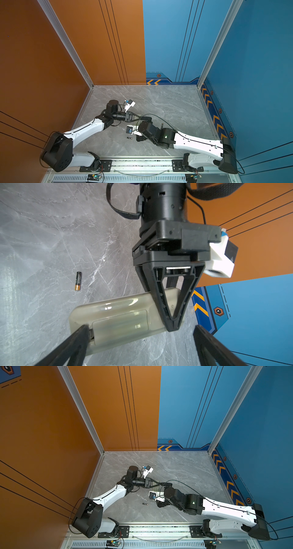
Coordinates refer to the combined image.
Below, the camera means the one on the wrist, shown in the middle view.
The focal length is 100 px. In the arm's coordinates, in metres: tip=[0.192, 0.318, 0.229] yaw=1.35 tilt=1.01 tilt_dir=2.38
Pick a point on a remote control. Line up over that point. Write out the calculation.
Remote control: pixel (120, 317)
Where the gripper would land: (130, 328)
Error right in the image ≈ -0.011 m
Error up in the image ≈ 0.010 m
Image right, in the arm's axes = (cos(yaw), sin(yaw)) = (cos(1.35), sin(1.35)) = (0.219, 0.976)
Image up, in the arm's axes = (-sin(yaw), cos(yaw)) = (-0.976, 0.219)
Move = error right × image right + error up × image up = -0.011 × (0.219, 0.976) + 0.010 × (-0.976, 0.219) = (-0.012, -0.009) m
Goal = tip + move = (0.192, 0.318) + (-0.012, -0.009) = (0.180, 0.309) m
Length of the move = √((-0.012)² + (-0.009)²) = 0.015 m
Lined up before the move (within 0.02 m)? 0.015 < 0.02, so yes
